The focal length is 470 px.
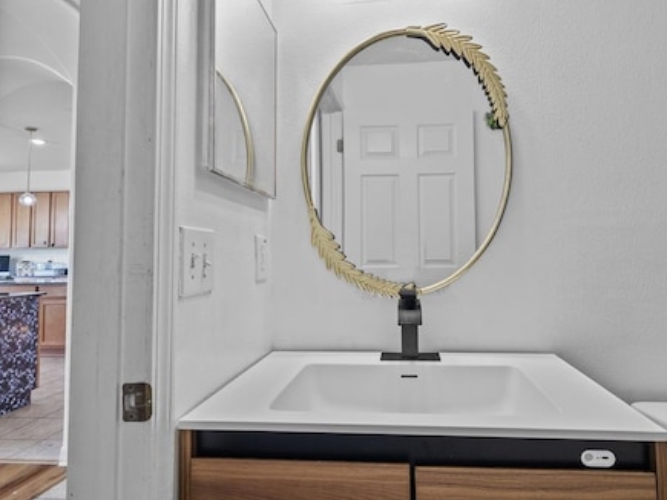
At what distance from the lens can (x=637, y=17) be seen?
51.5 inches

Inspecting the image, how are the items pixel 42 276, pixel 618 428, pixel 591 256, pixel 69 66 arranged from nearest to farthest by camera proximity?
pixel 618 428
pixel 591 256
pixel 69 66
pixel 42 276

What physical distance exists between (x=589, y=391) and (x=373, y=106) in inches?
38.1

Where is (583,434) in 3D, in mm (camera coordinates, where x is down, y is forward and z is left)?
(297, 743, -403)

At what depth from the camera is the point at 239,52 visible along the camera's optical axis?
1.15m

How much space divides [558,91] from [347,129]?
25.3 inches

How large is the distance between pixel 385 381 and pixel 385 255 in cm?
37

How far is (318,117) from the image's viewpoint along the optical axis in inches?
58.1

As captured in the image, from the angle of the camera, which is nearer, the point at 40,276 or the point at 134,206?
the point at 134,206

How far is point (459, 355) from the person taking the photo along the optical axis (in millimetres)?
1347

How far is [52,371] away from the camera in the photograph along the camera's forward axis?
16.3ft

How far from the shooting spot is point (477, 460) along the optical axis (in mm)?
785

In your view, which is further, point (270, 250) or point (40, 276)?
point (40, 276)

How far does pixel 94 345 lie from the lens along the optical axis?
81cm

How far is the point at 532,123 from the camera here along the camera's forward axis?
4.47 feet

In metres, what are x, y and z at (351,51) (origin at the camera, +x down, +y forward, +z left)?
(-0.62, 1.45, -0.06)

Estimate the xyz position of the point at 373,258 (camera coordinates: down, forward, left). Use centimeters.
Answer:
(2, 143, -12)

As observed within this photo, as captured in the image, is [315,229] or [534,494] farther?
[315,229]

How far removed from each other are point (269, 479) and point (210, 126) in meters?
0.66

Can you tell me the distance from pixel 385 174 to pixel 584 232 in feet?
1.99

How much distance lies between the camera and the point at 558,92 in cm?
135

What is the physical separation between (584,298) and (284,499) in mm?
995

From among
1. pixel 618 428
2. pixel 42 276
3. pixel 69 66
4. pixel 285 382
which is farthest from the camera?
pixel 42 276
